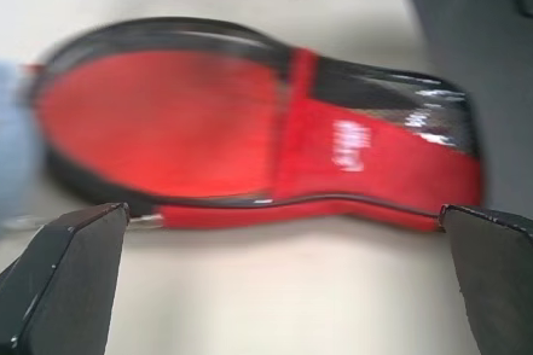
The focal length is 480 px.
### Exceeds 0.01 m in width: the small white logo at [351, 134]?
Yes

